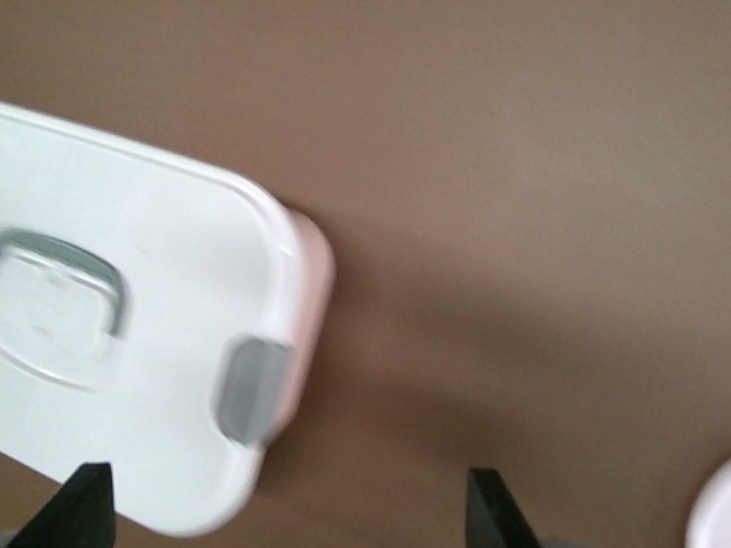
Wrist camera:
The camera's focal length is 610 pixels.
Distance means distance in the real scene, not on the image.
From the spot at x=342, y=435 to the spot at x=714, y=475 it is 10.8 in.
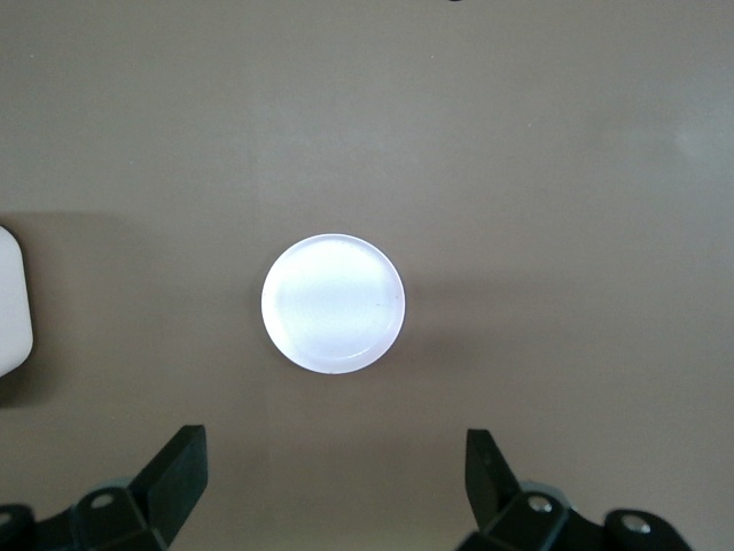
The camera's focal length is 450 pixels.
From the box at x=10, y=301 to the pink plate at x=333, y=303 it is 15.3 in.
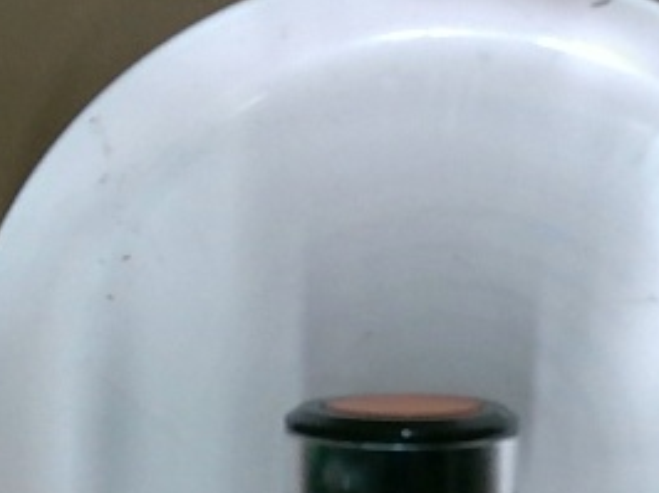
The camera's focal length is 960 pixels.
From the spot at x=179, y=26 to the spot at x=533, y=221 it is 3.1 in.
